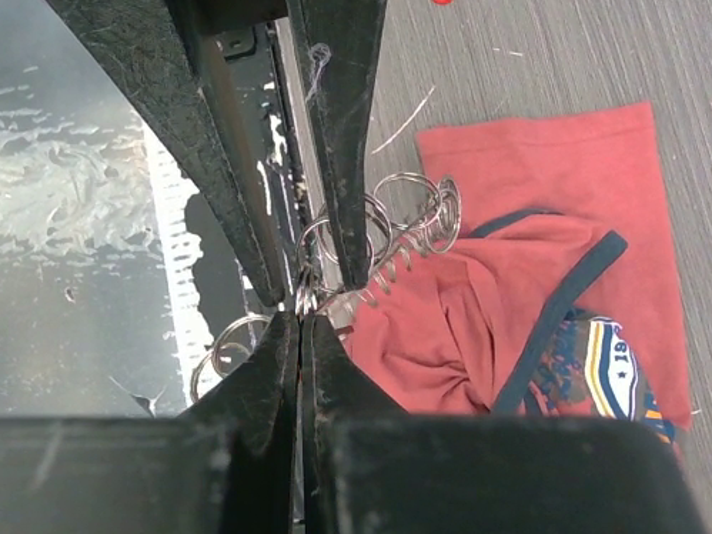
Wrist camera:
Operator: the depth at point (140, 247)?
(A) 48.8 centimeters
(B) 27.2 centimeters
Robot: A
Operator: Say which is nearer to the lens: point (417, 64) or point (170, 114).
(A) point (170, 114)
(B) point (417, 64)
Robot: A
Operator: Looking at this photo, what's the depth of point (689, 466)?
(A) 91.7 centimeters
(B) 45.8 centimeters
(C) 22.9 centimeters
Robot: B
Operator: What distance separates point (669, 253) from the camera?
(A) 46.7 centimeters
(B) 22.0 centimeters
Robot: A
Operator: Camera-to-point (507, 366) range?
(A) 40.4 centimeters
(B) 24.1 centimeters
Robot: A
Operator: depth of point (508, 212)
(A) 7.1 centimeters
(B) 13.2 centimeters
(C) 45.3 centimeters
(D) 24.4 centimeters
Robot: C
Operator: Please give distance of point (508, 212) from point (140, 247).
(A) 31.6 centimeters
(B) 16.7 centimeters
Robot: A
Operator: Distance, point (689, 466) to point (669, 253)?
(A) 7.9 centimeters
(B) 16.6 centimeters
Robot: B
